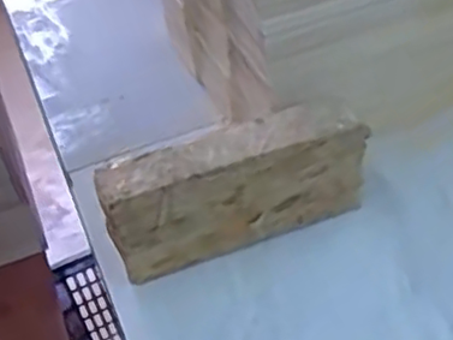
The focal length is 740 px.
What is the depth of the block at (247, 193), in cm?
60.0
